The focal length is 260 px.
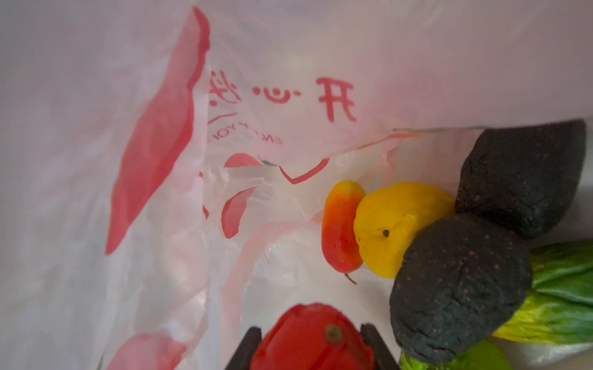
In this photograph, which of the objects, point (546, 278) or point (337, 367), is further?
point (546, 278)

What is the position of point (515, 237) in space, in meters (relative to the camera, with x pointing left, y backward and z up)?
(-0.115, -0.131, -0.026)

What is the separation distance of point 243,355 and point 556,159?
17.3 cm

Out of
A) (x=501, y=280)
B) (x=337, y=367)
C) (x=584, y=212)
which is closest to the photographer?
(x=337, y=367)

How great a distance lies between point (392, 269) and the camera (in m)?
0.19

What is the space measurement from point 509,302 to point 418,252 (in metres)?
0.04

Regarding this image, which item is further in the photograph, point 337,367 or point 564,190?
point 564,190

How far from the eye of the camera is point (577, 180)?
0.436 feet

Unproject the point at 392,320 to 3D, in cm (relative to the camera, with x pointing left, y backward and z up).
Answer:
(-5.7, -15.3, -7.5)

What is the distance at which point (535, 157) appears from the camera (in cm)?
13.4

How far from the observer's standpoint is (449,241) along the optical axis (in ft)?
0.45

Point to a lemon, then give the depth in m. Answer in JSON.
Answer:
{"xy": [393, 226], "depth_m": 0.184}

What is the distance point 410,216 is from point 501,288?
0.211 ft

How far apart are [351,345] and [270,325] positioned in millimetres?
299

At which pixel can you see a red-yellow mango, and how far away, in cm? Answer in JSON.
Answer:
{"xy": [308, 363], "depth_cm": 6.7}

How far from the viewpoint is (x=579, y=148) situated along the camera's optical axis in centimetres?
13.2

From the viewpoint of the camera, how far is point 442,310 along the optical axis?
129 mm

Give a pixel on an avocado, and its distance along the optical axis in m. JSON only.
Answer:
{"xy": [483, 249], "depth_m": 0.127}

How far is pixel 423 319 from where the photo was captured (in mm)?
135

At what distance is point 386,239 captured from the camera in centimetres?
18.9
